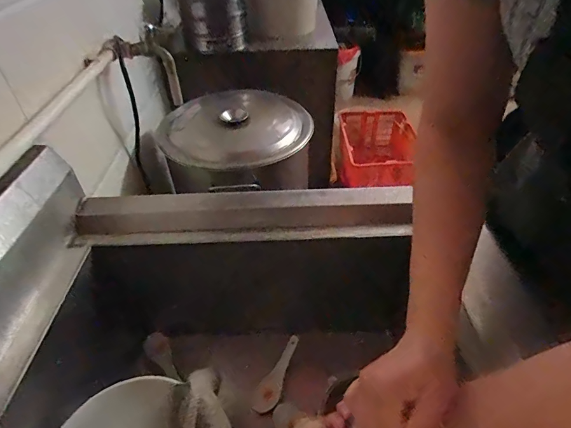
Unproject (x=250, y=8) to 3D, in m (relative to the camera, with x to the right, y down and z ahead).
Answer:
(-0.095, -0.554, 0.995)

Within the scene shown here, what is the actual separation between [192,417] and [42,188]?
1.100ft

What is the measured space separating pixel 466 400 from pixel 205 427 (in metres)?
0.277

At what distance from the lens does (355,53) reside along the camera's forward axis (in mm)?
2250

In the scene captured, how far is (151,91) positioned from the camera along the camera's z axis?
910 mm

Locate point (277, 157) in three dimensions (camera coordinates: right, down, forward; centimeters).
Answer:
(-1.6, -11.6, 75.2)

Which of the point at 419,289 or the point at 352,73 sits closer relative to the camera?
the point at 419,289

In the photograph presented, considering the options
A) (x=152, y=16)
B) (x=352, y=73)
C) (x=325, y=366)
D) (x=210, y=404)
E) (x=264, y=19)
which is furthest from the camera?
(x=352, y=73)

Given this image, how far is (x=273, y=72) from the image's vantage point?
1.019 m

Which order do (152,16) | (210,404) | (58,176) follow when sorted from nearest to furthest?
(210,404) < (58,176) < (152,16)

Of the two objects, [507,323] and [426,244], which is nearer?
[507,323]

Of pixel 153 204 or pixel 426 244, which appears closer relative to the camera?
pixel 426 244

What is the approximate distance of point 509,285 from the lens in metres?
0.334

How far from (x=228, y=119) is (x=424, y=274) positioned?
0.588 metres

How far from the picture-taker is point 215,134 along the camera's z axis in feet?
2.844

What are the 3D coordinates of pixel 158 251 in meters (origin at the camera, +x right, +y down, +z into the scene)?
(-0.175, 0.052, 0.508)

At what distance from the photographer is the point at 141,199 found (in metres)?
0.545

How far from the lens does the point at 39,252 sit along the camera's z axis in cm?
44.5

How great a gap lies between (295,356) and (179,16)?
0.924 metres

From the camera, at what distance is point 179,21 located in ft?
3.344

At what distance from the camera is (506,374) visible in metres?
0.314

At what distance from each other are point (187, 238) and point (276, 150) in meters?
0.326

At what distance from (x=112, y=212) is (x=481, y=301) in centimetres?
48.4
